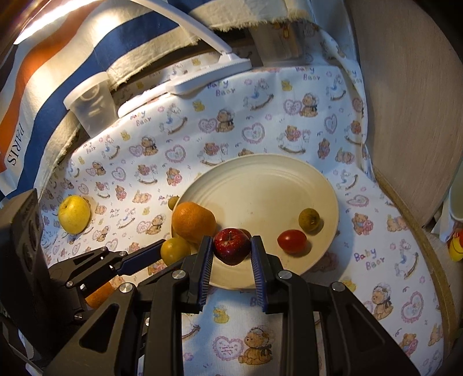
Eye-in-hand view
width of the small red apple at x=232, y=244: 2.5 centimeters
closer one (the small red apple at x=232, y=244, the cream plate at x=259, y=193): the small red apple
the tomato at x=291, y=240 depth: 15.6 centimeters
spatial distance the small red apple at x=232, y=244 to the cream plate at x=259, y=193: 12.9 centimeters
